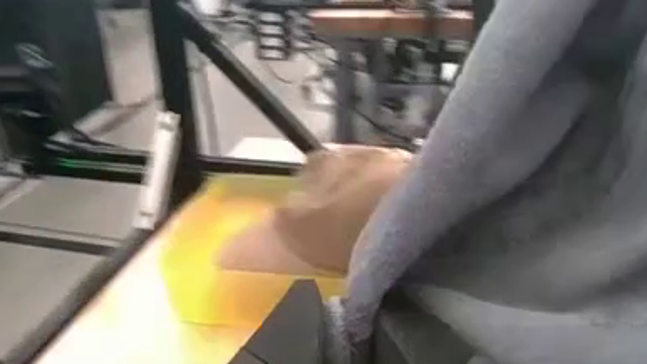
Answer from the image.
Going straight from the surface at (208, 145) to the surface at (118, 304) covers 11 inches.
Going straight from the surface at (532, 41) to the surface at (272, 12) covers 81 inches.
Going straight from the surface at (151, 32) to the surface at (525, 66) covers 24 inches.
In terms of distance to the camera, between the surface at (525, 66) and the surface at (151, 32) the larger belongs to the surface at (151, 32).
